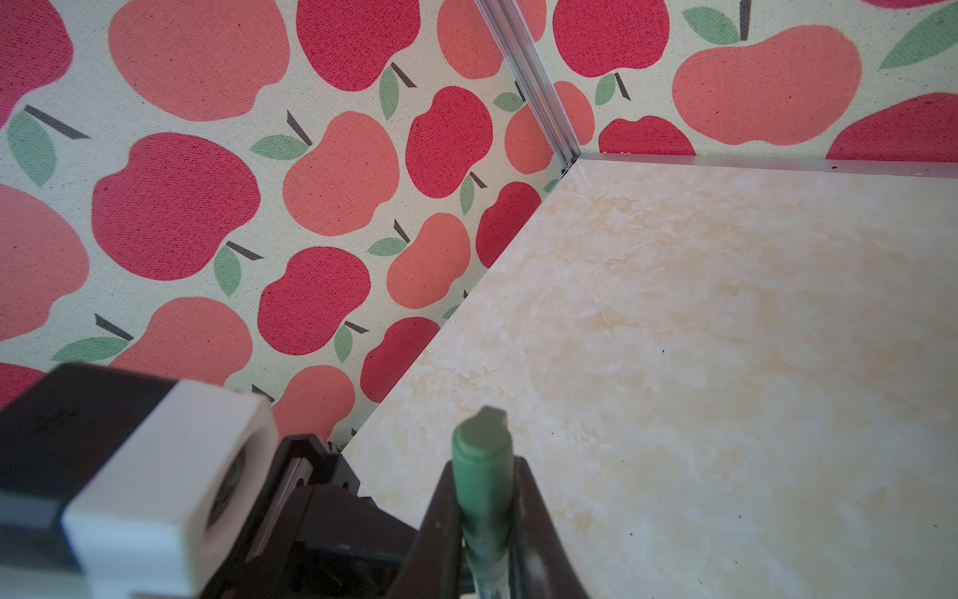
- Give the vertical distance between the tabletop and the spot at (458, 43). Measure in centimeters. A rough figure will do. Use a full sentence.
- Measured up from the tabletop, the spot at (458, 43) is at 28 cm.
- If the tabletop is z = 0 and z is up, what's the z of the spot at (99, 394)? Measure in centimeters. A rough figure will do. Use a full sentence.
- Relative to the tabletop, the height of the spot at (99, 394) is 35 cm.
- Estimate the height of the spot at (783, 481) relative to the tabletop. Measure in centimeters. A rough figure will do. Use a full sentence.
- Relative to the tabletop, the height of the spot at (783, 481) is 0 cm.
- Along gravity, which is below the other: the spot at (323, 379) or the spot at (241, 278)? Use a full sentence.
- Of the spot at (323, 379) and the spot at (241, 278), the spot at (323, 379) is lower.
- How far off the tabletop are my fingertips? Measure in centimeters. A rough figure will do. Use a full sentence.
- The fingertips are 28 cm off the tabletop.
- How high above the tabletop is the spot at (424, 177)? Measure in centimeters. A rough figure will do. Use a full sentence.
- Relative to the tabletop, the height of the spot at (424, 177) is 18 cm.
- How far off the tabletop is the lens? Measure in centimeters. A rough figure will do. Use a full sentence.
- The lens's height over the tabletop is 36 cm.
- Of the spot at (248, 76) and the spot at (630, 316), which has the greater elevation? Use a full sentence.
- Of the spot at (248, 76) and the spot at (630, 316), the spot at (248, 76) is higher.
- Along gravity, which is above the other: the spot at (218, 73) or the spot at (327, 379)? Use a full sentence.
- The one that's higher is the spot at (218, 73).
